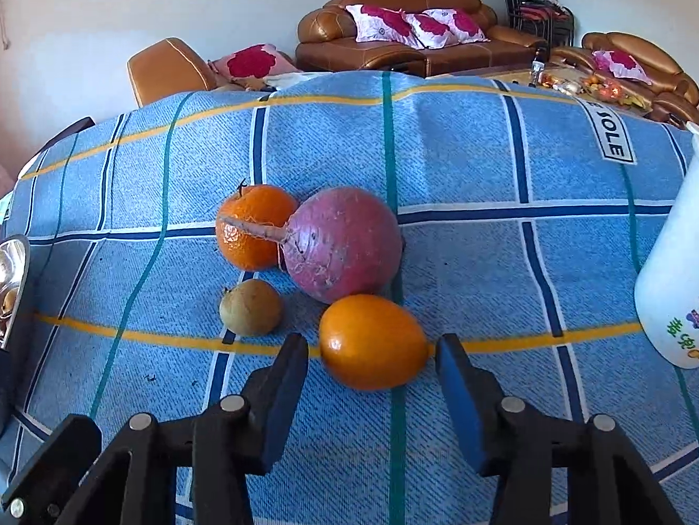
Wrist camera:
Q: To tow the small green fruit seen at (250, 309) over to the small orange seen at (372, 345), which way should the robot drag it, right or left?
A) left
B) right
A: B
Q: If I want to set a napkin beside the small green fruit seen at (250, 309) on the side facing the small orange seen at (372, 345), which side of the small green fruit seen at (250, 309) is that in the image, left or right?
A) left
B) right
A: B
